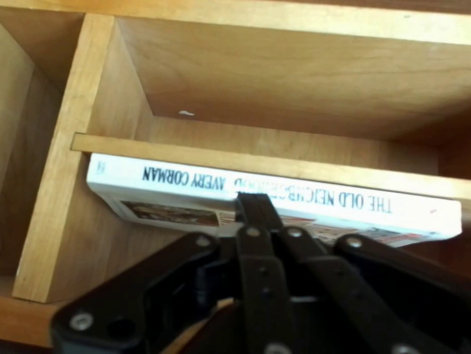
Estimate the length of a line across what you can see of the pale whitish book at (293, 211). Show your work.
True size ~ 17.8 cm
Endpoints: (88, 185), (459, 233)
Apparent size = sqrt((459 - 88)**2 + (233 - 185)**2) = 374 px
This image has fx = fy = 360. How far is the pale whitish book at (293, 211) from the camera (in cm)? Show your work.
Depth = focal length * true size / apparent size = 360 * 17.8 / 374 = 17.1 cm
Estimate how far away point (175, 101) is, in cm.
30.1
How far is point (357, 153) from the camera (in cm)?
31.8
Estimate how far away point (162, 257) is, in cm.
11.1
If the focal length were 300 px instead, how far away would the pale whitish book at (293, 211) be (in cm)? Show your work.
Depth = focal length * true size / apparent size = 300 * 17.8 / 374 = 14.3 cm
